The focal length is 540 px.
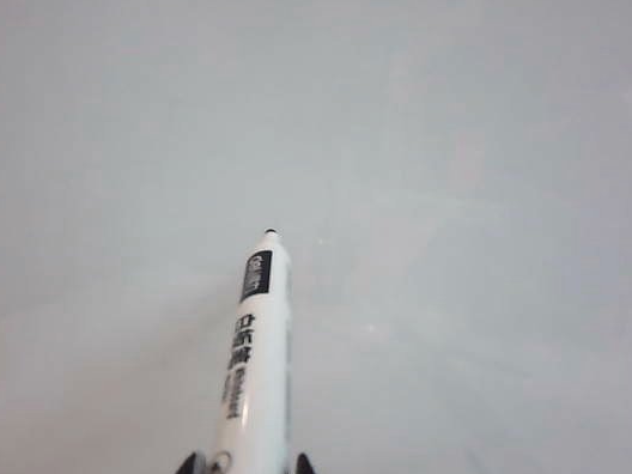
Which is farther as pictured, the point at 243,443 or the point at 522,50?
the point at 522,50

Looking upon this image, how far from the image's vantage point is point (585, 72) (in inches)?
25.58

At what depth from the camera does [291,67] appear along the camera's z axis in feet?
2.295

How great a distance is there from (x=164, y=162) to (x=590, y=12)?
54.4 cm

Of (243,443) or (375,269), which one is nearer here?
(243,443)

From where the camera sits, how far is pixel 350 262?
2.468 ft

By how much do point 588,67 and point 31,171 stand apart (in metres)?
0.697

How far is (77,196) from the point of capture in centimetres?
72.7

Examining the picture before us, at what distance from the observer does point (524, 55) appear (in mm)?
658

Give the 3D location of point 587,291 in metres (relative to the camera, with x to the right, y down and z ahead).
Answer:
(0.346, 0.070, 0.707)

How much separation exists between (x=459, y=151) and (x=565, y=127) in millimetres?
124

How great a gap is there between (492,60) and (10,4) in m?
0.591

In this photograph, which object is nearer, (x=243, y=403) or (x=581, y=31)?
(x=243, y=403)

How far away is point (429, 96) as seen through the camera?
2.254 feet

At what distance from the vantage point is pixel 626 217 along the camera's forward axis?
67.9cm

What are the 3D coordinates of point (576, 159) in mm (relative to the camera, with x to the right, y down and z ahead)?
(315, -93, 676)

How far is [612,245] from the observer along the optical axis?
690 mm
